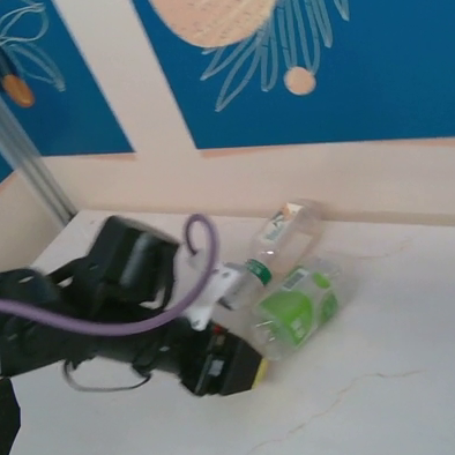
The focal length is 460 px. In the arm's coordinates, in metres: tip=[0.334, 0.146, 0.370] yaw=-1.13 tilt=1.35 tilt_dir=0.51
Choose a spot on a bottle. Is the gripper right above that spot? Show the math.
Bottle: pixel (311, 295)
Going straight down, the gripper lands: below the picture
Error right in the picture ≈ -0.009 m
Error up in the picture ≈ 0.296 m
Picture right, in the arm's axes = (cos(yaw), sin(yaw)) = (cos(-1.13), sin(-1.13)) = (0.427, -0.904)
Picture up, in the arm's axes = (-sin(yaw), cos(yaw)) = (0.904, 0.427)
Move = error right × picture right + error up × picture up = -0.009 × (0.427, -0.904) + 0.296 × (0.904, 0.427) = (0.264, 0.135) m
Goal = tip + move = (0.334, 0.146) + (0.264, 0.135) = (0.598, 0.281) m
Distance to move = √(0.264² + 0.135²) = 0.297 m
Lined up (within 0.02 m)? 0.297 ≥ 0.02, so no
